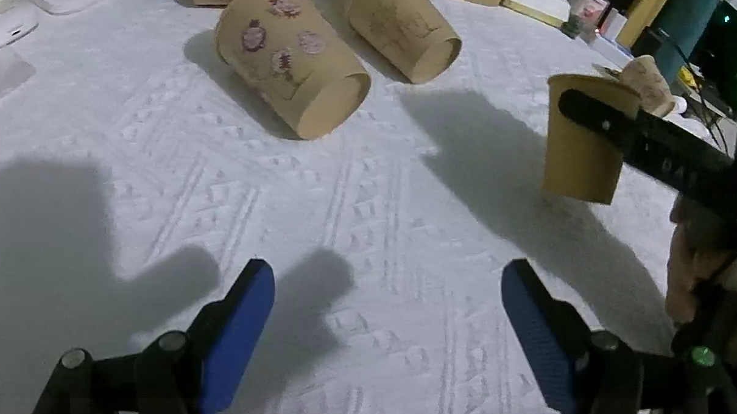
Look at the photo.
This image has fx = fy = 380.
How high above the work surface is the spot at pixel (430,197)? Around 0 mm
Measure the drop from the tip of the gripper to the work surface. Around 49 mm
